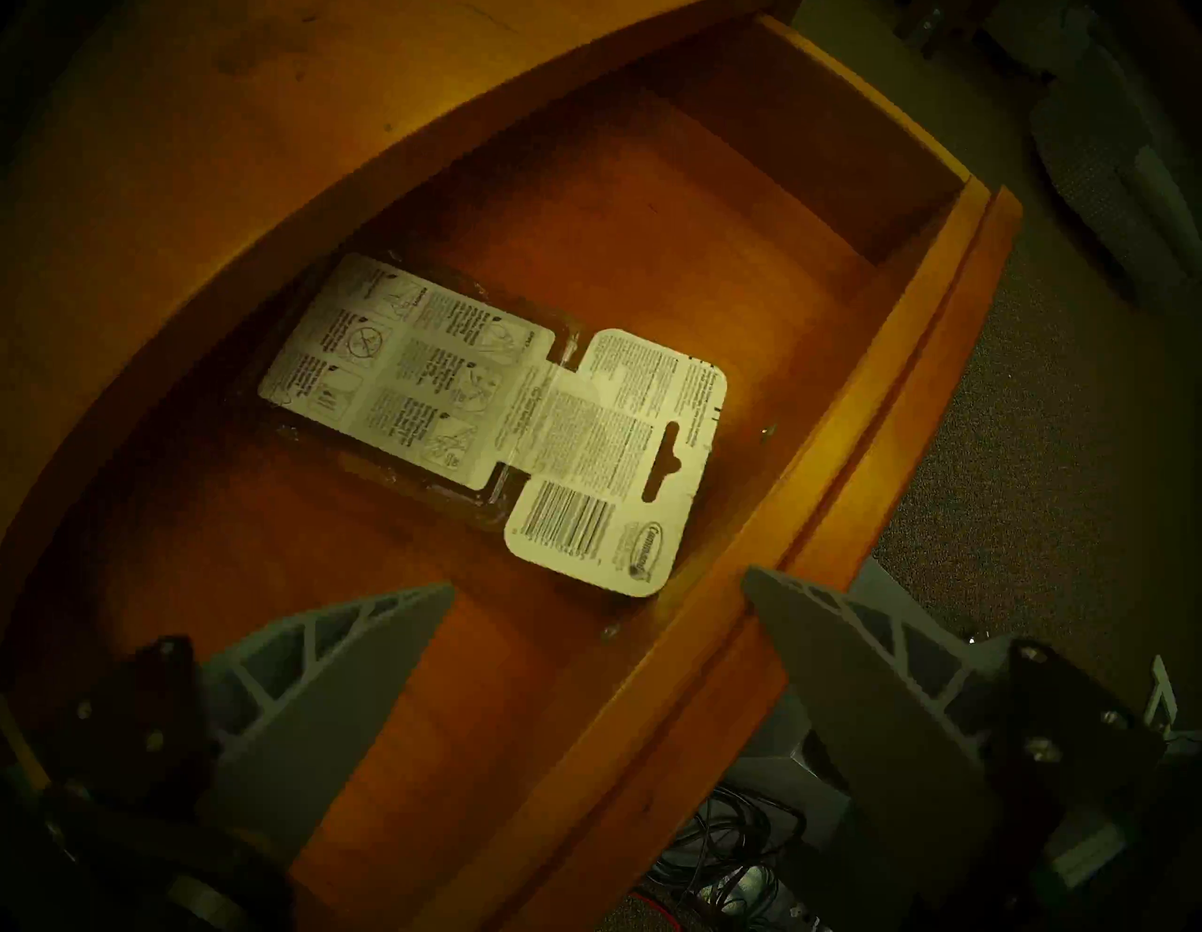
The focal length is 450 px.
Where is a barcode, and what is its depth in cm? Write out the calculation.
Position in the image: (565, 519)
Endpoints: (533, 507), (604, 534)
Apparent size = √((604 - 533)² + (534 - 507)²) = 76 px
Actual size ≈ 2.7 cm
Depth = focal length · actual size / apparent size = 450 · 2.7 / 76 = 16.0 cm
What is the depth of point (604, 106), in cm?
24.6
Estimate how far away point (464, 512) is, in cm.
15.5
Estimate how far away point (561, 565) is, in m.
0.154
